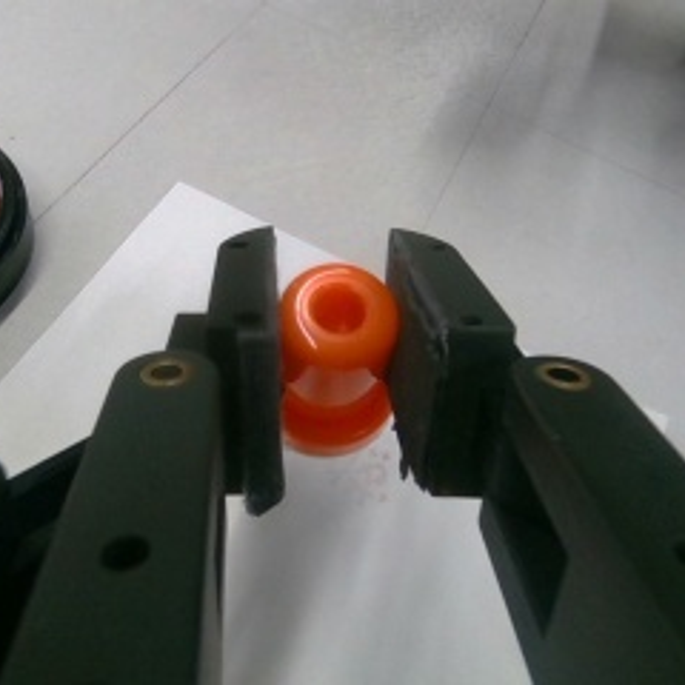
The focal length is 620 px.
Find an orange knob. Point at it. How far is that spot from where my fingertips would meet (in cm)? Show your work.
Where the fingertips would meet: pixel (315, 315), depth ~ 10.8 cm
Orange knob: pixel (335, 306), depth ~ 9.5 cm
Forward = object depth - fingertip depth = 9.5 - 10.8 = -1.3 cm
Right of the fingertips ~ 0.2 cm
Down from the fingertips ~ -0.1 cm
Straight-line distance = sqrt(forward**2 + right**2 + down**2) = sqrt((-1.3)**2 + 0.2**2 + (-0.1)**2) = 1.3 cm
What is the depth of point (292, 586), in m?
0.126
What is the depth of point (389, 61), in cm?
22.4
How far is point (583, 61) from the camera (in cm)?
24.4
